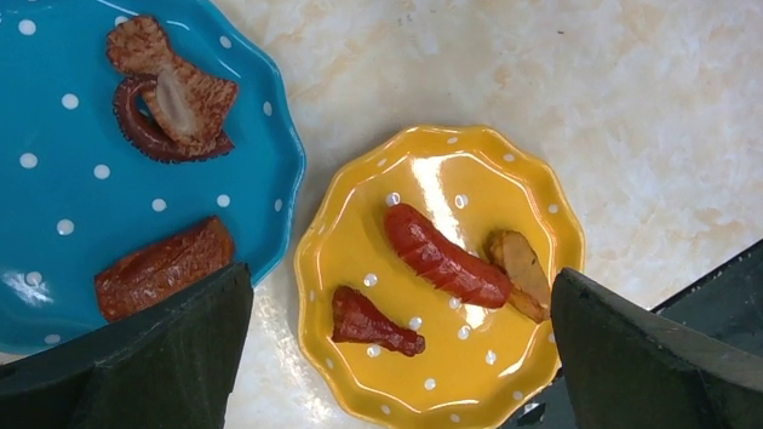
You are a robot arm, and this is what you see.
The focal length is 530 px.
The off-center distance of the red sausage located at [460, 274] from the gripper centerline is 4 cm to the right.
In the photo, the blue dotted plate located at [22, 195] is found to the left of the gripper.
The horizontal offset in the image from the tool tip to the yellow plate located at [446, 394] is 3 cm to the right.
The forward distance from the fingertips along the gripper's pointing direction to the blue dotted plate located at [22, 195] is 9 cm.
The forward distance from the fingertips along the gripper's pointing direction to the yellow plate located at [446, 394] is 5 cm.
